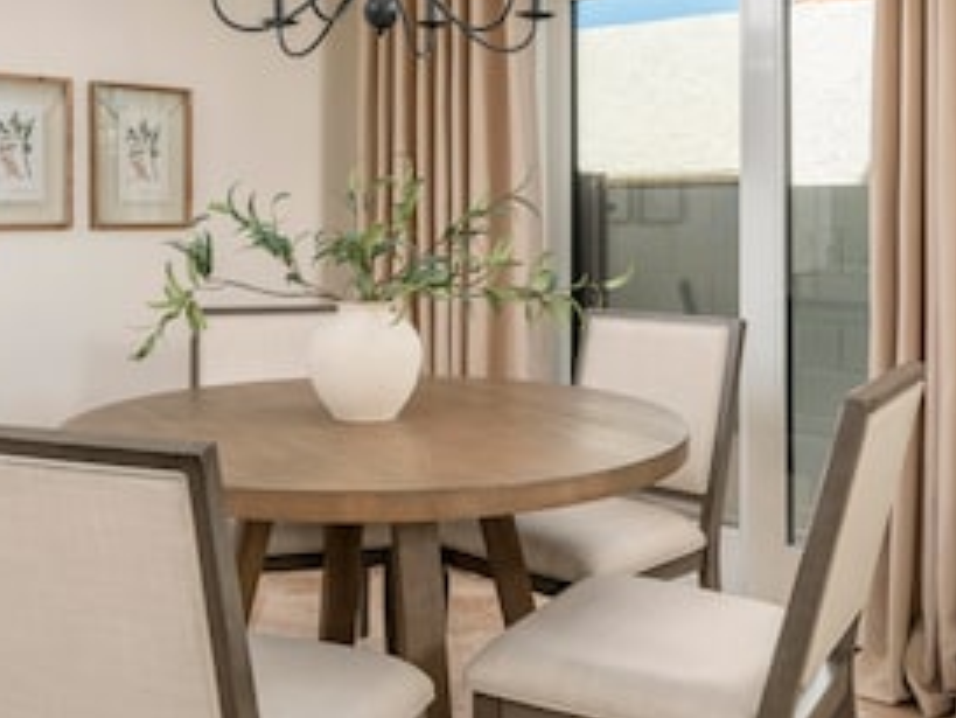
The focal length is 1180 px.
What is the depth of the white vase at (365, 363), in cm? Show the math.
Endpoints: (365, 302), (365, 425)
Actual span ≈ 23.9 cm
Span in pixels = 425 − 302 = 123 px
Depth = focal length × actual span / span in pixels = 1180 × 23.9 / 123 = 229.3 cm
